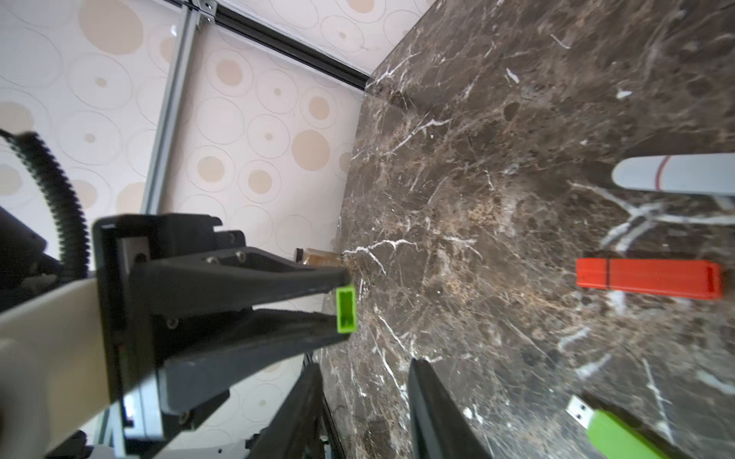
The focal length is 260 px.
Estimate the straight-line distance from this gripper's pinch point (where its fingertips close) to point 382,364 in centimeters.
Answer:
30.2

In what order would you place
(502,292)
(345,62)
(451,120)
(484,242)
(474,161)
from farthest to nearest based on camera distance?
(345,62)
(451,120)
(474,161)
(484,242)
(502,292)

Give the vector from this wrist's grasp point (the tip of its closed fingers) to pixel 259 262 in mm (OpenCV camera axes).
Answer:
(-64, -32, 56)

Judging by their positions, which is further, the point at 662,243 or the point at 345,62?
the point at 345,62

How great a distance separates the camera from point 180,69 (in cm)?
56.3

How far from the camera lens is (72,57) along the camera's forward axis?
51.1 centimetres

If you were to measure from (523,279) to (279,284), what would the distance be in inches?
7.37

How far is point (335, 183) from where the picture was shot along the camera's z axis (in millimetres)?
749

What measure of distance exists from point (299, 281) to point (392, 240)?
297 mm

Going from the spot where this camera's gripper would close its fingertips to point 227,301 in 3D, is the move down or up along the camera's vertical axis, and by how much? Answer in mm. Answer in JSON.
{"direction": "up", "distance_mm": 21}

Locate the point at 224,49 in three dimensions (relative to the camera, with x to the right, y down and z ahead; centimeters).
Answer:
(-33.9, -39.8, 61.3)

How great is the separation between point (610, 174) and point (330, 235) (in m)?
0.651

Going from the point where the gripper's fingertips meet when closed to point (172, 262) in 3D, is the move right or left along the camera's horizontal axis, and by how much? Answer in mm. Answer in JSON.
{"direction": "left", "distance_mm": 84}

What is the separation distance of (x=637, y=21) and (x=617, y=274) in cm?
15.4

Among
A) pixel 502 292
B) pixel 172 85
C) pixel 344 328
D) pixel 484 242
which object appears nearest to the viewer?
pixel 344 328

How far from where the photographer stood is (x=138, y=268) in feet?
0.361

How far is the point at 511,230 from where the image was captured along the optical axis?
0.222 metres

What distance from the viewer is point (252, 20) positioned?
1.977 feet

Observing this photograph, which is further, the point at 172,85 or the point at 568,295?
the point at 172,85

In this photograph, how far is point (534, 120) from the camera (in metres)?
0.220

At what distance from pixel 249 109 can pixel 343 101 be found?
0.252 meters

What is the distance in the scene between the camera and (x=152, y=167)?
55.5 cm

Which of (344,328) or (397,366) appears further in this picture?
(397,366)

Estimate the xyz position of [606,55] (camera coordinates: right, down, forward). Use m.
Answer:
(0.167, -0.113, 0.179)

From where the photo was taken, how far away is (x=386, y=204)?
44.3 cm

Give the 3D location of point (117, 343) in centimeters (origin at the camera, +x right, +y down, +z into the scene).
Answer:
(-10.8, 4.7, 11.1)

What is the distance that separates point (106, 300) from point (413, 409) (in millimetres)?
133
